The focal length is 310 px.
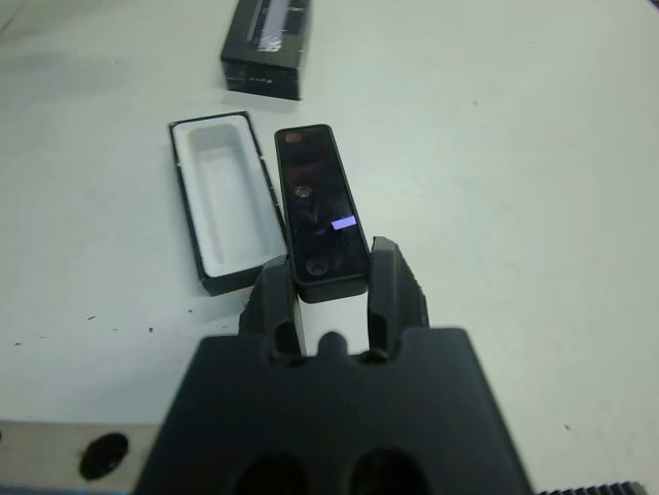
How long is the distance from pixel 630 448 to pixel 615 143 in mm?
235

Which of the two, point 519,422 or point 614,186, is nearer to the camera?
point 519,422

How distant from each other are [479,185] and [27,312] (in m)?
0.281

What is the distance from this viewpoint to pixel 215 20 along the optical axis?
0.249 m

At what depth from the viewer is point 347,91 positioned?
23.8 centimetres

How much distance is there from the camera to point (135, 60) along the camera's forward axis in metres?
0.223

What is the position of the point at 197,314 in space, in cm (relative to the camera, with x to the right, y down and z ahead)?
(-7.7, 2.6, 16.4)

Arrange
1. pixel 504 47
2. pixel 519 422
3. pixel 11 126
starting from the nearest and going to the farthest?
pixel 519 422 < pixel 11 126 < pixel 504 47

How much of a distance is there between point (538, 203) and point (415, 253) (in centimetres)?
10.5

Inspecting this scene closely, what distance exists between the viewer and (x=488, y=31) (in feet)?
0.956

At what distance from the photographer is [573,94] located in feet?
0.893

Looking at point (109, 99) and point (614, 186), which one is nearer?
point (109, 99)

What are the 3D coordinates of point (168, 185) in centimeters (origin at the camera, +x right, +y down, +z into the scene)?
(-10.7, -4.9, 19.0)

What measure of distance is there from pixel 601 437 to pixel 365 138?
0.767 feet

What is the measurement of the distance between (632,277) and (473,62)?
21.6cm

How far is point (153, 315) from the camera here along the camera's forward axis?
6.34 inches

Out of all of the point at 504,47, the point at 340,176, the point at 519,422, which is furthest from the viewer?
the point at 504,47

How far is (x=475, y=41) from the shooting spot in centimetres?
28.2

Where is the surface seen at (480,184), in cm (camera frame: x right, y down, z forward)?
(10.1, -5.8, 22.0)

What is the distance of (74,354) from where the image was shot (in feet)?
0.491

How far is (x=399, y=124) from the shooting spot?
0.232 meters

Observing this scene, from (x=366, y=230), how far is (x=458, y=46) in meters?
0.214
